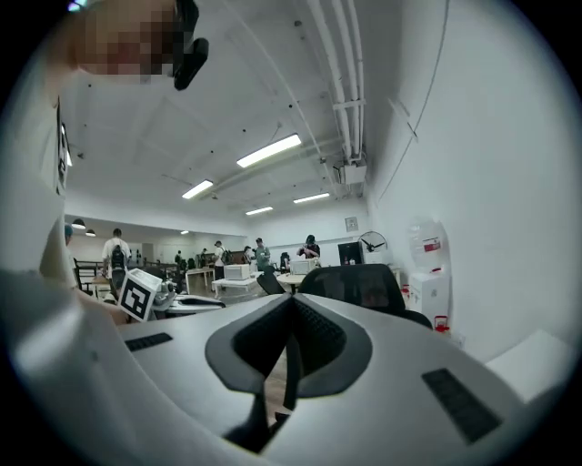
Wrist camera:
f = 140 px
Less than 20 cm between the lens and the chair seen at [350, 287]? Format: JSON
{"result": false}
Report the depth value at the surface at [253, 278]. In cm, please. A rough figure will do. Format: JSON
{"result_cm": 262}
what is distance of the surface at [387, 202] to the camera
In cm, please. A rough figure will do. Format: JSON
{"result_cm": 248}
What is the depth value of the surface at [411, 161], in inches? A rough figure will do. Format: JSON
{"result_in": 47}
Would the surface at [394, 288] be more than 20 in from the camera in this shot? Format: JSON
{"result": false}
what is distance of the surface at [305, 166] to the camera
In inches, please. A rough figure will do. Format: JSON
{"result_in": 155}
